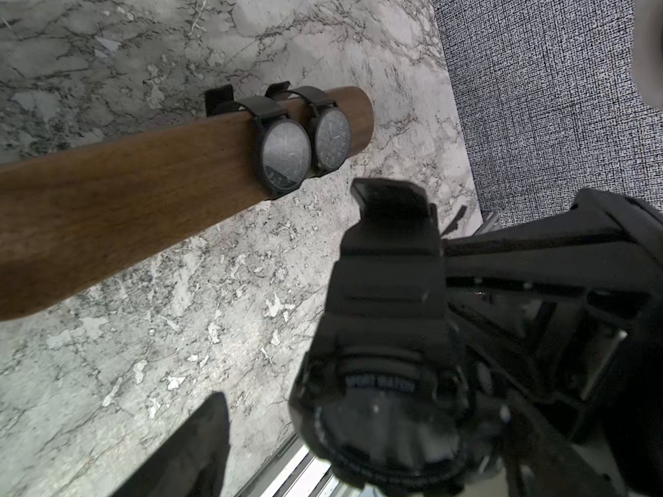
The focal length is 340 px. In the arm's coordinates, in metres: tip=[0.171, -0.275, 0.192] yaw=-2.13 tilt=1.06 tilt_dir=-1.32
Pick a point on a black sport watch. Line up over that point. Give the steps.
Black sport watch: pixel (388, 410)
Where the gripper would land: (358, 407)
Gap right in the image ≈ -0.014 m (measured in the arm's xy plane; from this camera angle, the point appears right of the landing spot)
Gap up in the image ≈ 0.007 m
Image right, in the arm's axes = (cos(yaw), sin(yaw)) = (cos(-2.13), sin(-2.13)) = (-0.531, -0.848)
Image up, in the arm's axes = (-sin(yaw), cos(yaw)) = (0.848, -0.531)
Move = gap right · image right + gap up · image up = -0.014 · (-0.531, -0.848) + 0.007 · (0.848, -0.531) = (0.013, 0.008) m
New position = tip + move = (0.171, -0.275) + (0.013, 0.008) = (0.184, -0.267) m
Distance to move = √(0.013² + 0.008²) = 0.015 m
Already lined up (within 0.02 m)? 0.015 < 0.02, so yes
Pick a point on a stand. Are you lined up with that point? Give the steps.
Stand: pixel (96, 208)
Where the gripper would land: (358, 407)
Gap right in the image ≈ -0.045 m
Gap up in the image ≈ 0.059 m
Image right, in the arm's axes = (cos(yaw), sin(yaw)) = (cos(-2.13), sin(-2.13)) = (-0.531, -0.848)
Image up, in the arm's axes = (-sin(yaw), cos(yaw)) = (0.848, -0.531)
Move = gap right · image right + gap up · image up = -0.045 · (-0.531, -0.848) + 0.059 · (0.848, -0.531) = (0.074, 0.007) m
New position = tip + move = (0.171, -0.275) + (0.074, 0.007) = (0.245, -0.268) m
Distance to move = √(0.074² + 0.007²) = 0.074 m
Lined up (within 0.02 m)? 0.074 ≥ 0.02, so no
